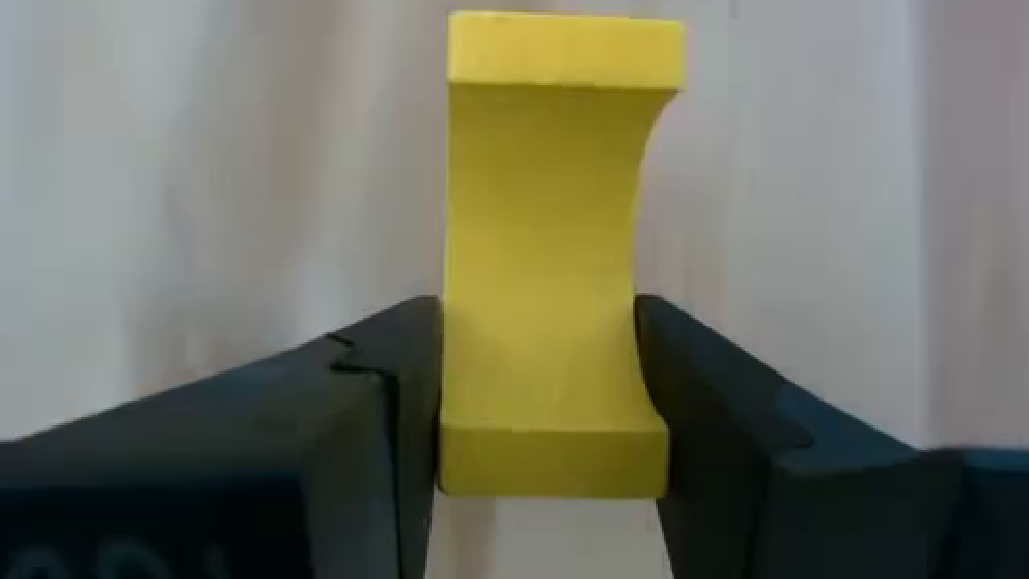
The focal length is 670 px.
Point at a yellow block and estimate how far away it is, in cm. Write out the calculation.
Pixel: (561, 77)
Endpoints: (555, 494), (566, 17)
Span in the image = sqrt((566 - 555)^2 + (494 - 17)^2) = 477 px
Real span ≈ 6.0 cm
Distance = focal length * real span / span in the image = 670 * 6.0 / 477 = 8.4 cm
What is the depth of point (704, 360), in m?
0.08
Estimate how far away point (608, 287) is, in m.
0.09
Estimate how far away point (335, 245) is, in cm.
14.4
